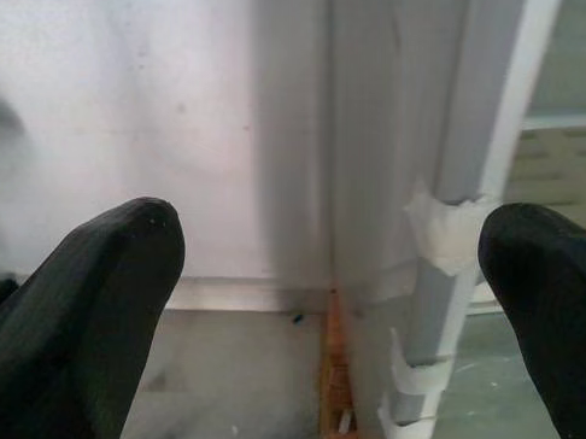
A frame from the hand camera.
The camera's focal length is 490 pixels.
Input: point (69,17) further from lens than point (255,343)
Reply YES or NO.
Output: NO
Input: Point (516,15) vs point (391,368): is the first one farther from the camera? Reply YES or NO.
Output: NO
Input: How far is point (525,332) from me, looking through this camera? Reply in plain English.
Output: About 88mm.
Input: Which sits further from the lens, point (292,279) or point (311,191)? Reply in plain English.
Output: Probably point (292,279).
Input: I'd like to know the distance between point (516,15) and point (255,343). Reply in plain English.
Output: roughly 842mm
